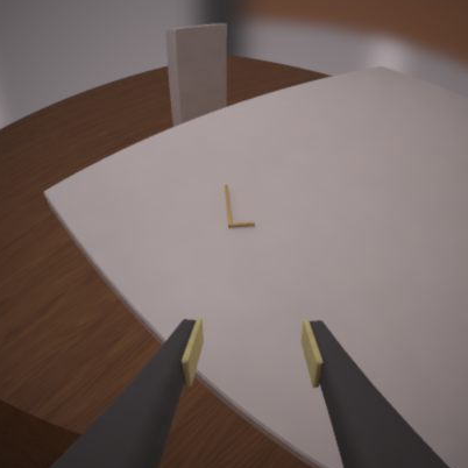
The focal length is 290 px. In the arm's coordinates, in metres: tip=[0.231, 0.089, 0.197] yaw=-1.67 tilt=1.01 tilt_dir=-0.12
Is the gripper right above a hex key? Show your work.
Hex key: at (229, 213)
Spot straight below the gripper: (246, 403)
Error right in the image ≈ -0.021 m
Error up in the image ≈ 0.191 m
Image right, in the arm's axes = (cos(yaw), sin(yaw)) = (cos(-1.67), sin(-1.67)) = (-0.099, -0.995)
Image up, in the arm's axes = (-sin(yaw), cos(yaw)) = (0.995, -0.099)
Move = error right * image right + error up * image up = -0.021 * (-0.099, -0.995) + 0.191 * (0.995, -0.099) = (0.192, 0.002) m
Goal = tip + move = (0.231, 0.089) + (0.192, 0.002) = (0.423, 0.091) m
Distance to move = sqrt(0.192^2 + 0.002^2) = 0.192 m
Lined up (within 0.02 m)? 0.192 >= 0.02, so no
